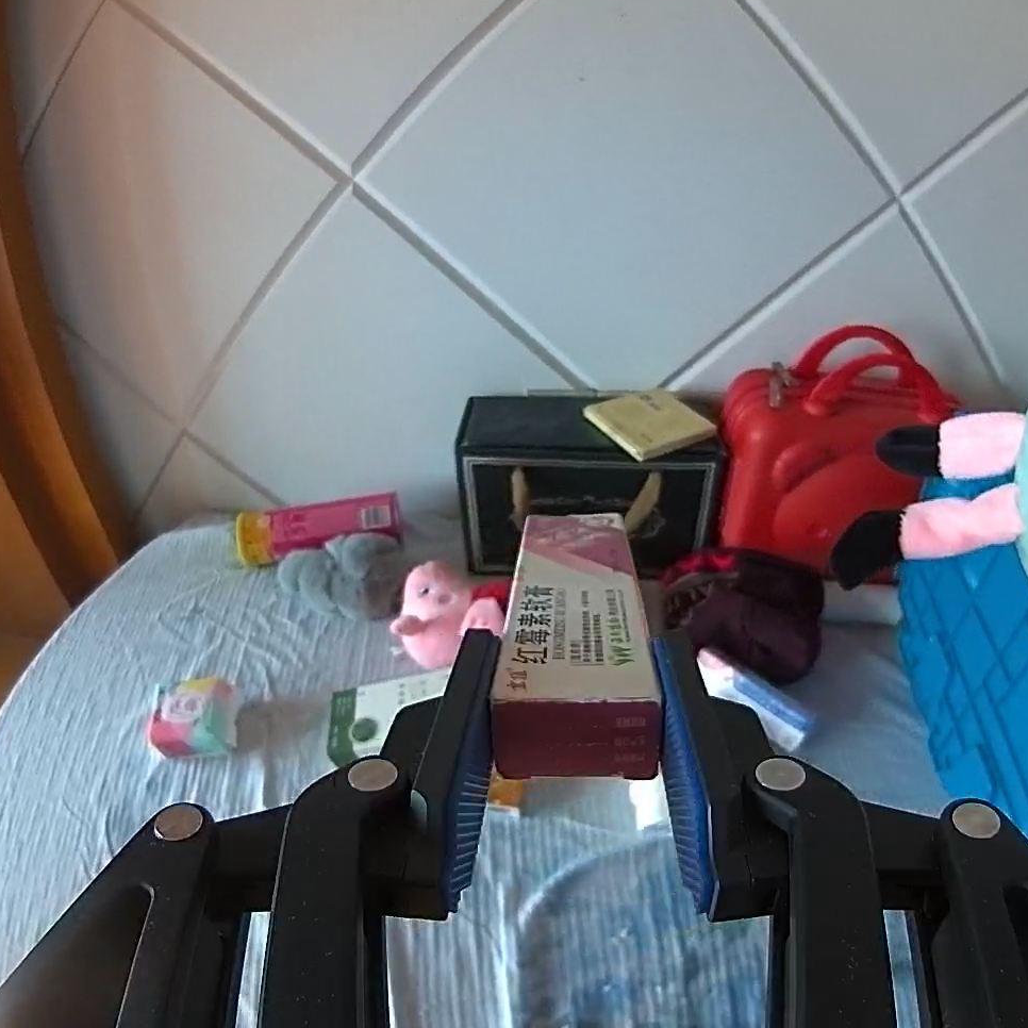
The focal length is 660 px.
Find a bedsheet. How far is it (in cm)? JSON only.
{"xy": [166, 625], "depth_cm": 67.3}
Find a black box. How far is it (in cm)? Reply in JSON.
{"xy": [581, 475], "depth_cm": 67.7}
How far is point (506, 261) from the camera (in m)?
0.681
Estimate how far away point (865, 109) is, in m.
0.573
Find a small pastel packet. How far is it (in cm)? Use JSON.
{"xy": [195, 715], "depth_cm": 53.0}
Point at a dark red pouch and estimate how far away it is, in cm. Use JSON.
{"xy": [751, 609], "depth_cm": 61.6}
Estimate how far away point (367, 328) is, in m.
0.721
